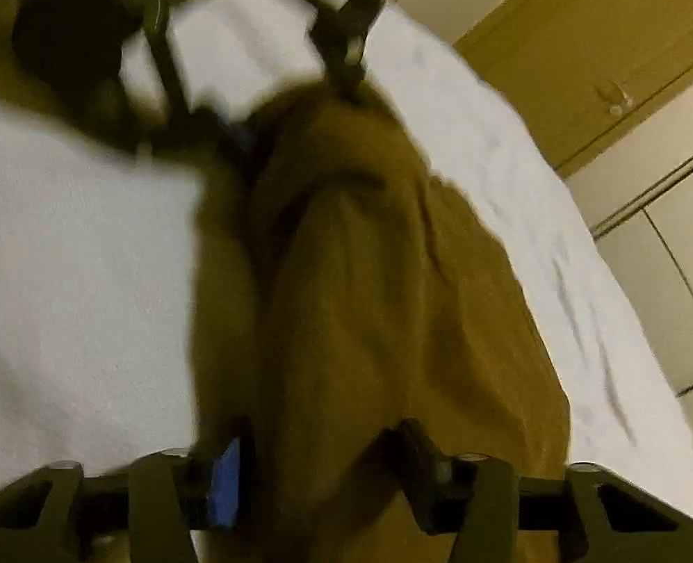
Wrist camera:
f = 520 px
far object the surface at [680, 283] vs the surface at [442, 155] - the surface at [680, 283]
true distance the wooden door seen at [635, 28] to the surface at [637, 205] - 81.4 centimeters
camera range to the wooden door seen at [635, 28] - 182.9 centimeters
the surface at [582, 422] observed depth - 40.2 centimeters
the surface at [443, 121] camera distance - 54.6 centimeters
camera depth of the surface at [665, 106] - 179.2 centimeters
